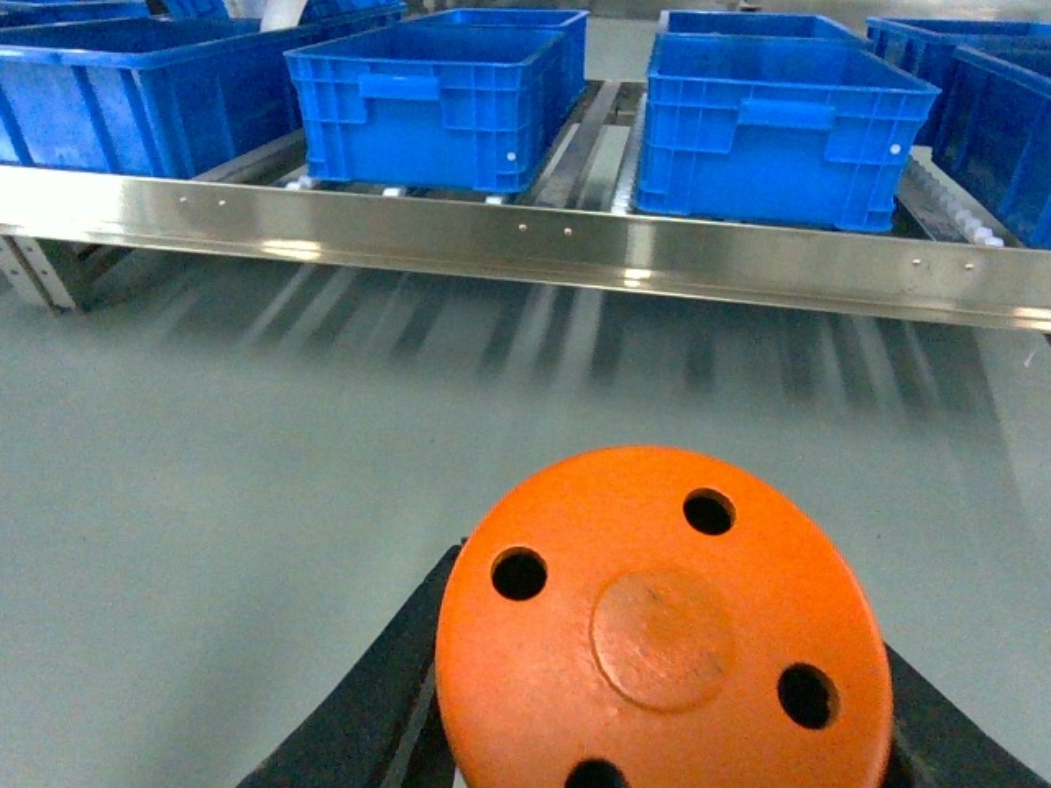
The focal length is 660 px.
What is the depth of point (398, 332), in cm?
123.4
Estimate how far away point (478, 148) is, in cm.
86.0
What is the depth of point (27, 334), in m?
1.251
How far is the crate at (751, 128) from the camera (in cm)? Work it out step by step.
Actual size: about 29.6 cm
Opposite edges: (645, 119), (912, 142)
Size in the image = sqrt((912 - 645)^2 + (142 - 119)^2) = 268 px
Depth = focal length * actual size / size in the image = 660 * 29.6 / 268 = 72.9 cm
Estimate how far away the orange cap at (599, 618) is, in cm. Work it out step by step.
Actual size: about 4.5 cm
Opposite edges: (440, 618), (872, 618)
Size in the image = 872 - 440 = 432 px
Depth = focal length * actual size / size in the image = 660 * 4.5 / 432 = 6.9 cm
